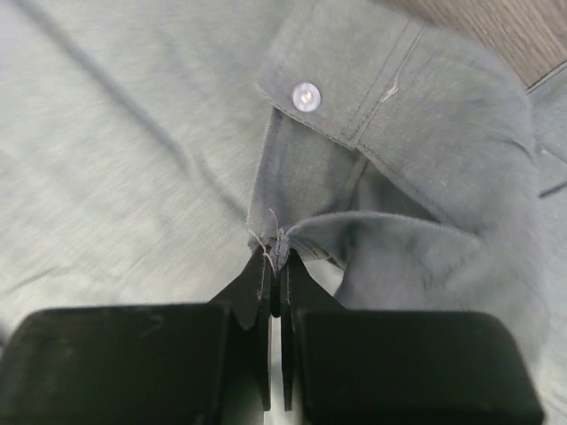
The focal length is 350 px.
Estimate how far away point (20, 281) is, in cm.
20.6
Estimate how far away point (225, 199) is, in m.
0.185
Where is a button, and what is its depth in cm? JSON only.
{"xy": [306, 92], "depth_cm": 15.0}
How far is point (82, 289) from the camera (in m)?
0.206
